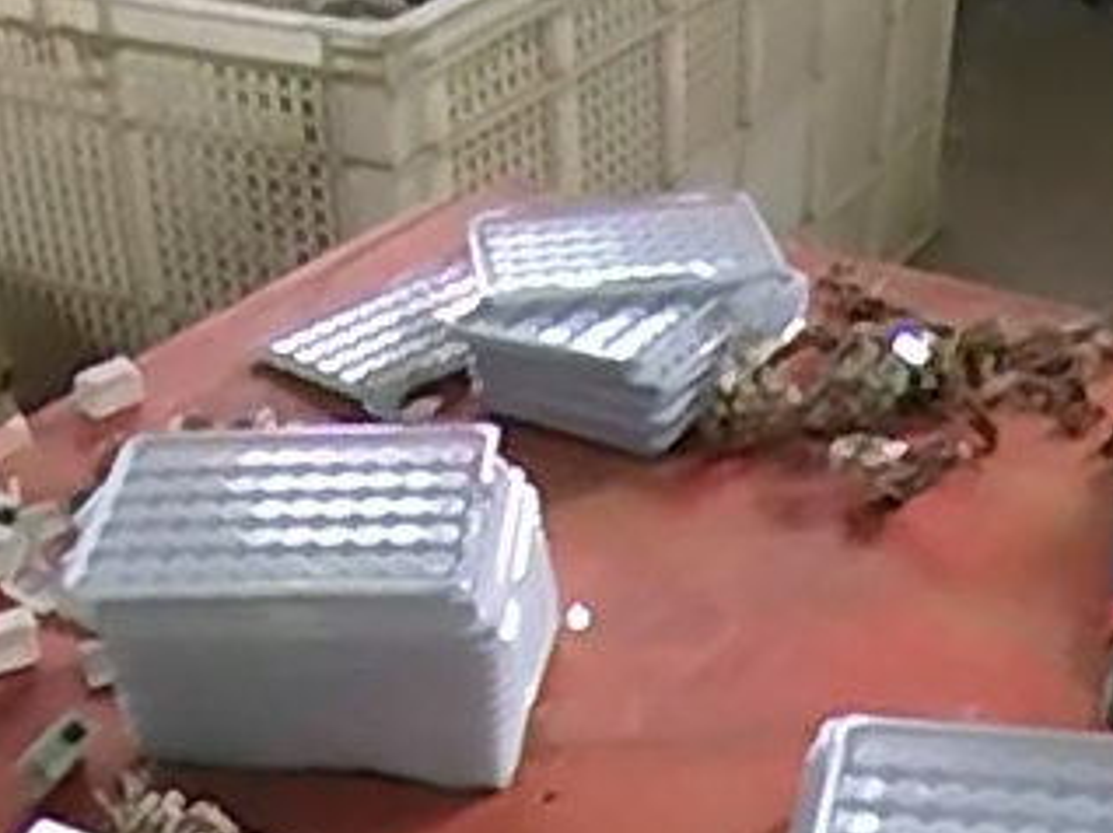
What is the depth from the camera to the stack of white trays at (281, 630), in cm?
65.2
